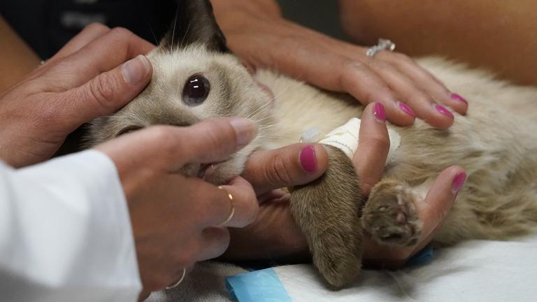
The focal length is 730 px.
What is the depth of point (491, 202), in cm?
46.4
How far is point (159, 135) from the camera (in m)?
0.314
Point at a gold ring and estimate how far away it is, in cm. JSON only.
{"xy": [232, 207], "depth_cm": 35.3}
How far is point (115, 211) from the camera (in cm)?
29.2
